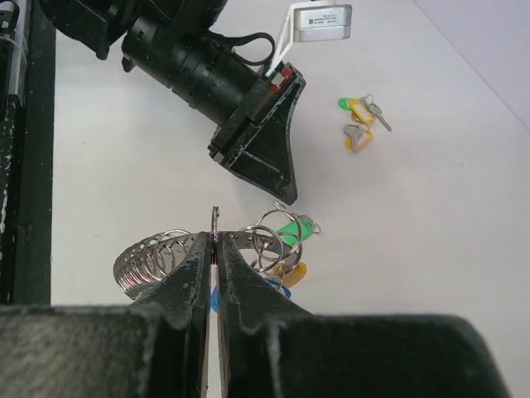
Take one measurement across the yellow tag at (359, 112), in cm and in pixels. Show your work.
Actual size ≈ 4.8 cm
Opposite edges: (348, 99), (369, 124)
Size in pixels = √((369 - 348)² + (124 - 99)²) = 33 px
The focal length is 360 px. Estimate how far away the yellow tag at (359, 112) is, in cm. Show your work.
Depth = focal length · actual size / size in pixels = 360 · 4.8 / 33 = 52.4 cm
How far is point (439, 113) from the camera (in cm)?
54.4
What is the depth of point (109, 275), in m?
0.320
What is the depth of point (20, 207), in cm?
34.8
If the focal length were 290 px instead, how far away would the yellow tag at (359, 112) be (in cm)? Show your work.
Depth = focal length · actual size / size in pixels = 290 · 4.8 / 33 = 42.2 cm
